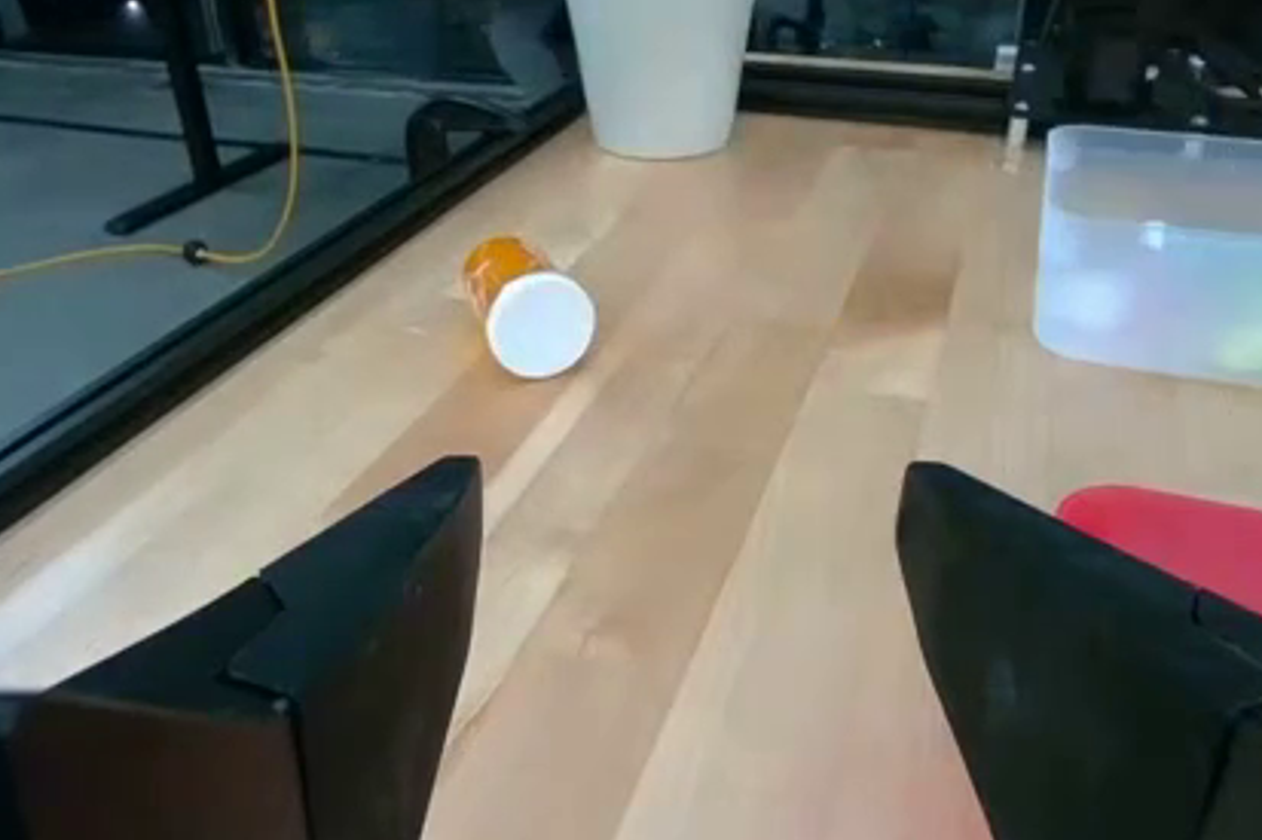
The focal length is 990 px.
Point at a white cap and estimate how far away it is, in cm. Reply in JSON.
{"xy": [542, 319], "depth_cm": 40.7}
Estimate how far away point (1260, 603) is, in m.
0.239
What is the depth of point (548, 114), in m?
0.699
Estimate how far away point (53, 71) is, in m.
3.984
